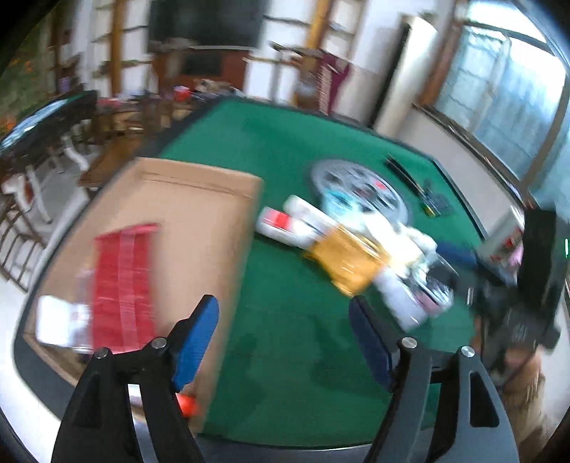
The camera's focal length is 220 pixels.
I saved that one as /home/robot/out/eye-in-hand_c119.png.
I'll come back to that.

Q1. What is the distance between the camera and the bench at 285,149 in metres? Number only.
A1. 0.438

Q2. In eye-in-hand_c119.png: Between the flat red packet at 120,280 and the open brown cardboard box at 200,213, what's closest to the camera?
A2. flat red packet

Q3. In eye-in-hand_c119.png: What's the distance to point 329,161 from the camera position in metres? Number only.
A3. 0.441

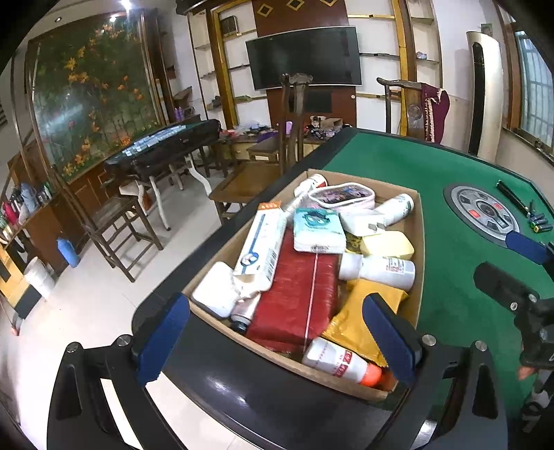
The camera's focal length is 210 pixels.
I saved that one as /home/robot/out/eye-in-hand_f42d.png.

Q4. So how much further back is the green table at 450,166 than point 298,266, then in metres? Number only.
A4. 0.223

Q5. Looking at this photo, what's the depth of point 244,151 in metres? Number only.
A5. 2.362

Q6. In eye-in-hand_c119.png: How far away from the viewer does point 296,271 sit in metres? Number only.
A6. 0.250

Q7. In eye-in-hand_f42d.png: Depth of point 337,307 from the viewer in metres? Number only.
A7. 0.185

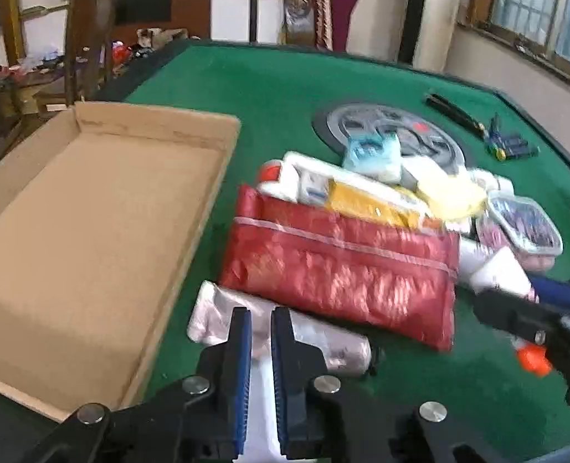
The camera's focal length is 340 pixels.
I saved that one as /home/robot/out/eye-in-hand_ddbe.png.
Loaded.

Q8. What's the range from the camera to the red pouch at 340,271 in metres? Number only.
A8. 0.199

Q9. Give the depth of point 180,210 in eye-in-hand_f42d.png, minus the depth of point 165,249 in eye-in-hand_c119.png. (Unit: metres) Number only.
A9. 1.722

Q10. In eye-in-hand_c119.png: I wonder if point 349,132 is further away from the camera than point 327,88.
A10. Nope

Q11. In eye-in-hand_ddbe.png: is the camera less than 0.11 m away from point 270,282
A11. Nope

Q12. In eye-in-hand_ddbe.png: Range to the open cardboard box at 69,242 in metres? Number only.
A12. 0.221

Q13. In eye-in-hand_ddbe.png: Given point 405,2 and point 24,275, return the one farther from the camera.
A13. point 405,2

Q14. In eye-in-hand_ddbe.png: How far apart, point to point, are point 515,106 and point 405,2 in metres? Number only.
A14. 1.847

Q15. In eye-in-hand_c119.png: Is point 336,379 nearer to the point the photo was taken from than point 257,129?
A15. Yep

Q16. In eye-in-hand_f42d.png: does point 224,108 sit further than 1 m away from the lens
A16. Yep

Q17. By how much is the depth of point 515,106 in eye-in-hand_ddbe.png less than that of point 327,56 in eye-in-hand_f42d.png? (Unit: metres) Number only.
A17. 0.886

